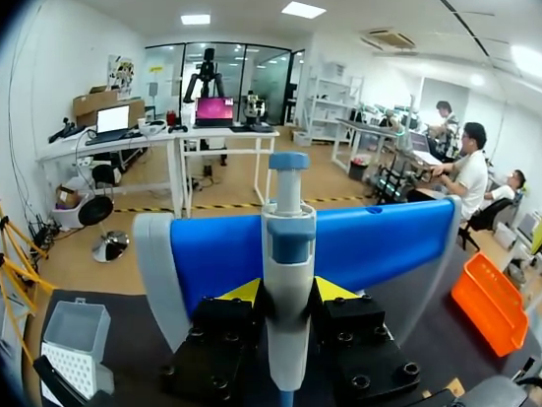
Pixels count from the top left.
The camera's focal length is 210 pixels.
Of the two, the point at (274, 132) and the point at (419, 84), which one is farther back? the point at (419, 84)
What's the 3D distance the point at (146, 226) to the point at (234, 166) in feet? 9.3 feet
please estimate depth for the point at (146, 226)
Give it in feet. 0.3 feet
Find the depth of the point at (423, 270). Give it in feet. 1.4 feet
In this image, which is closer: the point at (204, 196) or the point at (234, 166)? the point at (204, 196)
Determine whether the point at (204, 41) is positioned at a distance of less than 9.4 feet from the camera. Write 1 for yes and 0 for no. 0
